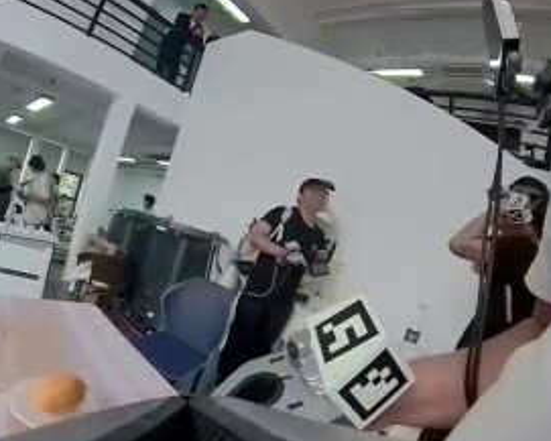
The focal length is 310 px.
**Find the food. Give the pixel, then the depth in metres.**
(62, 395), 0.35 meters

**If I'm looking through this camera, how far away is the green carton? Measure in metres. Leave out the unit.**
Not visible.

